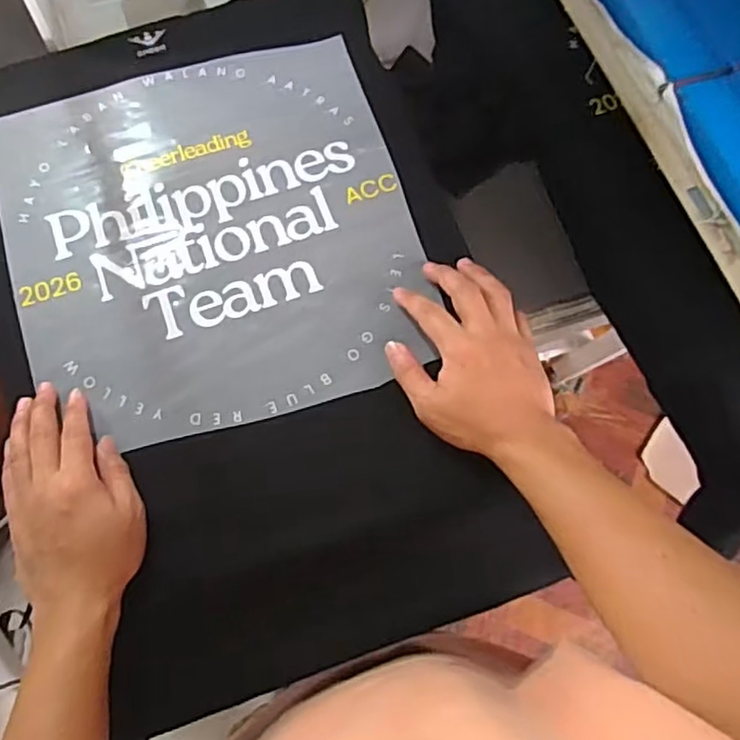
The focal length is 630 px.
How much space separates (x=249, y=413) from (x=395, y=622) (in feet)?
0.615

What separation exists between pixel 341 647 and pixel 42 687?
0.204 m

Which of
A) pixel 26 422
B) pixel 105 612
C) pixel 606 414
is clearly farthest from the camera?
pixel 606 414

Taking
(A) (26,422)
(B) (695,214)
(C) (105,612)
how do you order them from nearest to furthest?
(C) (105,612)
(A) (26,422)
(B) (695,214)

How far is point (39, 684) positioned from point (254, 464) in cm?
19.7

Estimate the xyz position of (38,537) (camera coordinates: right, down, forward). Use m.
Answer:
(-0.233, 0.115, 0.417)

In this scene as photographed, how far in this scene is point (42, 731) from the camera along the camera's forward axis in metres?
0.362

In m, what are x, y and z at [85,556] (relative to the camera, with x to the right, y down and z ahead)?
(-0.193, 0.123, 0.406)

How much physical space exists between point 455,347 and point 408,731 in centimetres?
24.7

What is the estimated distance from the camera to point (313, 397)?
19.90 inches

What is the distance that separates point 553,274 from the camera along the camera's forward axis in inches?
26.68

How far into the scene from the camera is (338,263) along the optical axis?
1.765 ft

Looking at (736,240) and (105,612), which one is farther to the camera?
(736,240)

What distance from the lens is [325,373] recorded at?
1.672ft

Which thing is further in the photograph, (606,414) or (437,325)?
(606,414)

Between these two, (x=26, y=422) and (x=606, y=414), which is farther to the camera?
(x=606, y=414)

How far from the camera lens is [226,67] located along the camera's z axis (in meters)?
0.569

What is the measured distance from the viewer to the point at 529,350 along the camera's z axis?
0.508 m

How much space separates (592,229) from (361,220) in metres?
0.249

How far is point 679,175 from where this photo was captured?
1.647ft

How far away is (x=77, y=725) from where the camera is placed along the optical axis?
37.4 cm

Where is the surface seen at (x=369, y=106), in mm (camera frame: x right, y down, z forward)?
(-5, -247, 575)

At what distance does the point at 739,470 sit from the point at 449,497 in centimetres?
25.6
